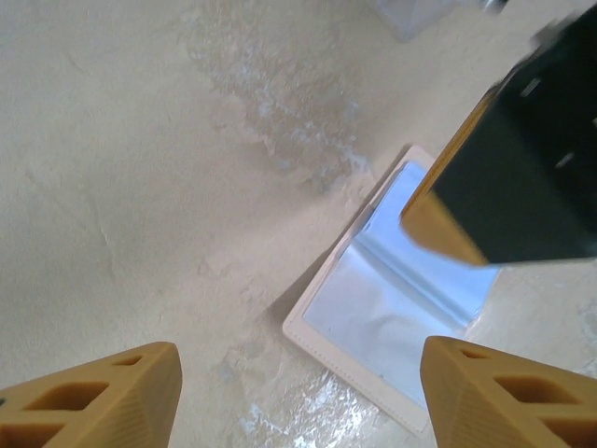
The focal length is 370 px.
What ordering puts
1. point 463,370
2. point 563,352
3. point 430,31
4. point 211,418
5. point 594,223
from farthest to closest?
point 430,31
point 563,352
point 211,418
point 594,223
point 463,370

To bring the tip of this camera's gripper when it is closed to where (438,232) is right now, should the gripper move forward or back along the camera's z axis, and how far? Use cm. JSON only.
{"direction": "forward", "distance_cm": 4.7}

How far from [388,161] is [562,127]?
15.8cm

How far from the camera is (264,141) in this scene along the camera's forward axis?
0.793ft

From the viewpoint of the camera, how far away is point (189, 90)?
0.238 metres

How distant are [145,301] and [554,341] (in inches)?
10.97

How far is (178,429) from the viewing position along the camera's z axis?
0.663 ft

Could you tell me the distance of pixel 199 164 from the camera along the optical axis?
0.231 m

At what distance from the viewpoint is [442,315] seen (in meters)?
0.239

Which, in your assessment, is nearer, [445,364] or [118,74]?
[445,364]

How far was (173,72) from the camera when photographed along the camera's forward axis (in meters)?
0.238

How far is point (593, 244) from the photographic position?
0.109 m

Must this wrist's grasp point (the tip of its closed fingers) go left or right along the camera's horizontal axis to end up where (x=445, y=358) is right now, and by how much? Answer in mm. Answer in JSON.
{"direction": "right", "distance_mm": 33}

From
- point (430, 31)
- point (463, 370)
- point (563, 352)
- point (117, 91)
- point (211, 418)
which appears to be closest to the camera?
point (463, 370)

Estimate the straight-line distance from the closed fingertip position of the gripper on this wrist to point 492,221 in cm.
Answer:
8.0

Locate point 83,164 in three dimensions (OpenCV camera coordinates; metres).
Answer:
(-0.127, -0.034, 0.217)

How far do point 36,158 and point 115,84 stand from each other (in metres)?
0.065

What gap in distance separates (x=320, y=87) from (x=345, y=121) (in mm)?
30

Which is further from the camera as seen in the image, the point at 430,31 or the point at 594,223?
the point at 430,31

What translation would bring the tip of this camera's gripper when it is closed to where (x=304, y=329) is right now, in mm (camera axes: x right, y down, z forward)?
(5, 33, 131)

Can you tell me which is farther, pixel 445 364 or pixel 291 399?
pixel 291 399

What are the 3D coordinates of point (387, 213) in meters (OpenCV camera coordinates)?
(0.061, -0.005, 0.241)

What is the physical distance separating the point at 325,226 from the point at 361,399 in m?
0.111

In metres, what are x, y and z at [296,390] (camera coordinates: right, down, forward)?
(0.001, 0.102, 0.218)

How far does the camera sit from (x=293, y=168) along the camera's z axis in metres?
0.242

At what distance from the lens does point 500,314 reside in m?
0.253

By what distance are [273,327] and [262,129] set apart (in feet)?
0.420
